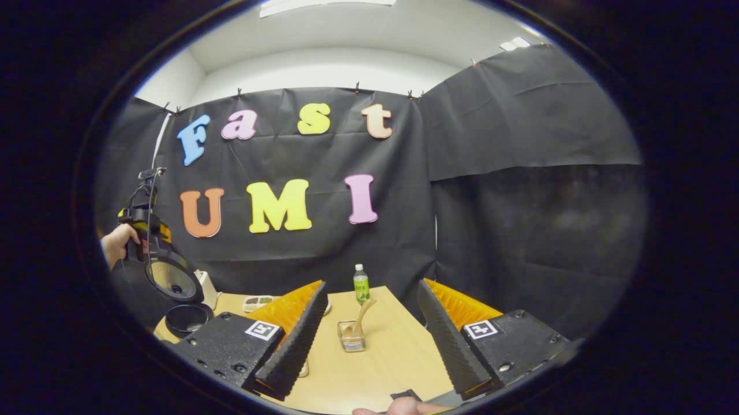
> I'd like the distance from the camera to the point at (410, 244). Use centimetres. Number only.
113.0
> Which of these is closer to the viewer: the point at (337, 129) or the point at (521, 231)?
point at (521, 231)
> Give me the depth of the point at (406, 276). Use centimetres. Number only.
110.5
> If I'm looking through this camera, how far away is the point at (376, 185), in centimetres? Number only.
110.2
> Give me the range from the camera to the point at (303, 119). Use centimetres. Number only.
98.9
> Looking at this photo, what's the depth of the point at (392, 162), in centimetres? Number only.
113.5
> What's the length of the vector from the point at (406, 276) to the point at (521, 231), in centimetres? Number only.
75.6
